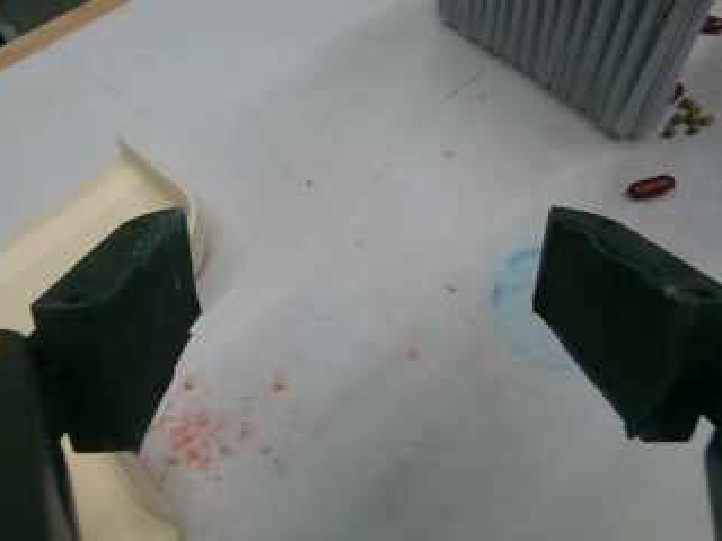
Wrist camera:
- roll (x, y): roll not visible
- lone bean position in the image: (650,188)
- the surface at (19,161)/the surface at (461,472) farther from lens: surface at (19,161)
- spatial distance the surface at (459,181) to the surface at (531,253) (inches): 1.8
